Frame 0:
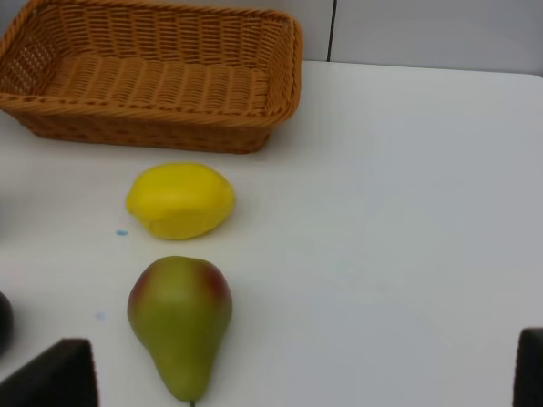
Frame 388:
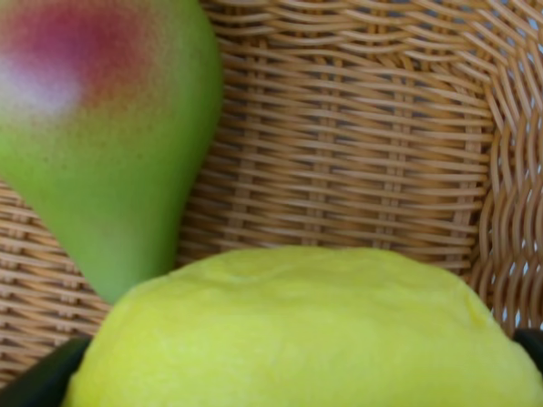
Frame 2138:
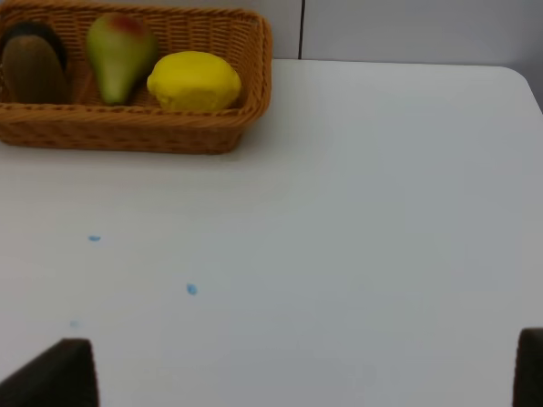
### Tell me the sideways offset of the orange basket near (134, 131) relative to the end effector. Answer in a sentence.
The left-right offset of the orange basket near (134, 131) with respect to the end effector is 13.3 centimetres left.

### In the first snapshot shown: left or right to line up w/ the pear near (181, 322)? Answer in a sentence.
In the photo, the pear near (181, 322) is found to the left of the gripper.

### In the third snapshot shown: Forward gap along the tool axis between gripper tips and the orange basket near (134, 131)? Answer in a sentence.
Along the gripper's pointing direction, the orange basket near (134, 131) lies ahead of the fingertips by 40.6 centimetres.

